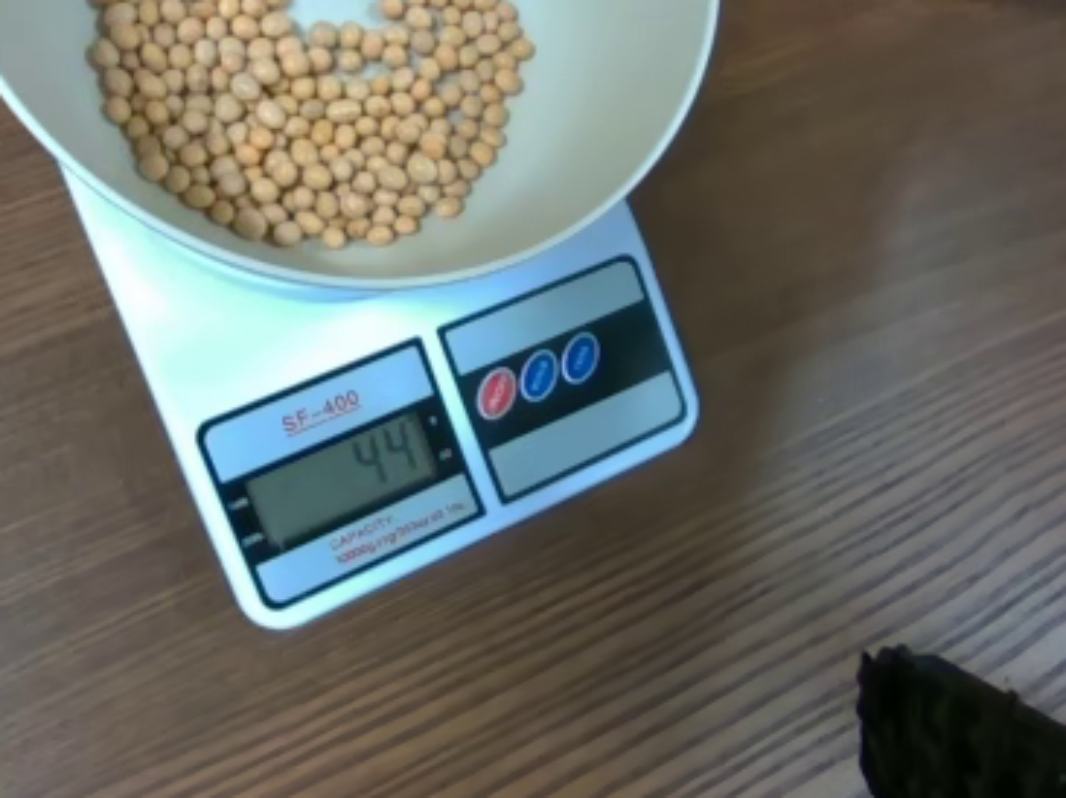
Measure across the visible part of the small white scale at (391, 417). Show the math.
Physical size ~ 15.0 cm
Edge pixels: (162, 411), (634, 220)
Size in pixels = sqrt((634 - 162)**2 + (411 - 220)**2) = 509 px
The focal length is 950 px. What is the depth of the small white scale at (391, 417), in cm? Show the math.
Depth = focal length * physical size / size in pixels = 950 * 15.0 / 509 = 28.0 cm
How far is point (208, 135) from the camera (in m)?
0.235
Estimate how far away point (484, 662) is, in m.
0.286
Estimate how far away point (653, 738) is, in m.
0.296
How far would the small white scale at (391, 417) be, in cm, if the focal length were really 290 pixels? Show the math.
Depth = focal length * physical size / size in pixels = 290 * 15.0 / 509 = 8.5 cm
